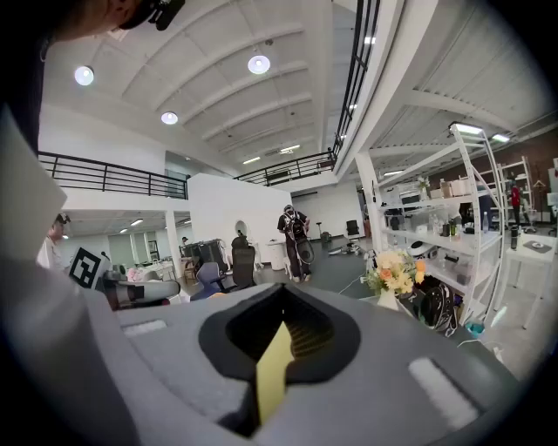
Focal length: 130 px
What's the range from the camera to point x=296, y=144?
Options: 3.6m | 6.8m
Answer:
6.8m
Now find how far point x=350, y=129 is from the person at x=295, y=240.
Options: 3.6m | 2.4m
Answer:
2.4m
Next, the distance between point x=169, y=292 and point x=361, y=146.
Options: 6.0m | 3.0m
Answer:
3.0m
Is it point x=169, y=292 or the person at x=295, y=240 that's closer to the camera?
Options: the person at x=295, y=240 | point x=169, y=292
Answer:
point x=169, y=292
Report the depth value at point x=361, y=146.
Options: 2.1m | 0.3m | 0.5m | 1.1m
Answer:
2.1m
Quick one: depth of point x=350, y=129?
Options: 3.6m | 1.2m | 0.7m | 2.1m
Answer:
2.1m
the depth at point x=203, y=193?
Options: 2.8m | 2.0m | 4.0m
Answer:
4.0m
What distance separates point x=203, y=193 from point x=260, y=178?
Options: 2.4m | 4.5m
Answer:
2.4m
